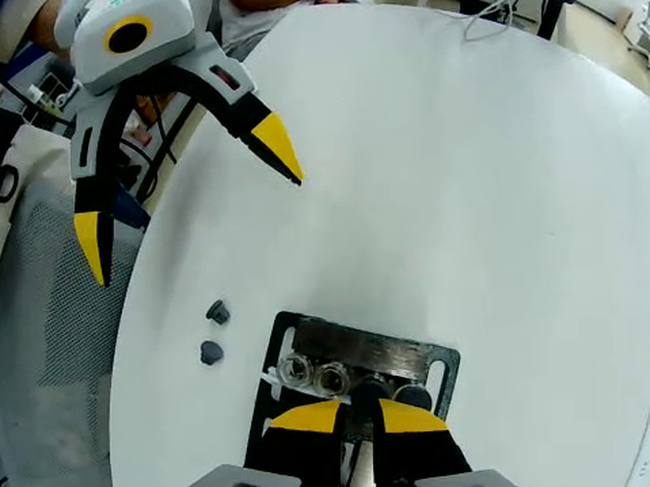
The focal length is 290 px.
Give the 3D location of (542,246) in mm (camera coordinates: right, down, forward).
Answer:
(181, -1, 192)

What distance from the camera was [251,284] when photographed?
9.04 inches

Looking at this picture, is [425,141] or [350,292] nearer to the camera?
[350,292]

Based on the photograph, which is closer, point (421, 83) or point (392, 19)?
point (421, 83)

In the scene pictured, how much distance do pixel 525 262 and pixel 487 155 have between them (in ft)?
0.351

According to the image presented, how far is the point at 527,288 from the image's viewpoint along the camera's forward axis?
7.25 inches

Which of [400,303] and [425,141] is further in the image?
[425,141]

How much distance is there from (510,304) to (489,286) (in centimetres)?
2.3

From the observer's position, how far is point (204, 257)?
0.248 m

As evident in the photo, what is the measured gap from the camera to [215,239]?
9.92 inches

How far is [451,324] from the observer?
188 millimetres

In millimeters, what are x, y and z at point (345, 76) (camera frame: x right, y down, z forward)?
(20, -198, 299)

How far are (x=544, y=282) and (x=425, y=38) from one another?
350 mm

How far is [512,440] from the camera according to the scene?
145mm

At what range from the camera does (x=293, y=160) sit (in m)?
0.181

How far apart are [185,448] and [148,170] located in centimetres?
148.3

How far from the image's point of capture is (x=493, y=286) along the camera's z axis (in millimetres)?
191

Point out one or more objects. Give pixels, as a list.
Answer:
- stopper (371, 394)
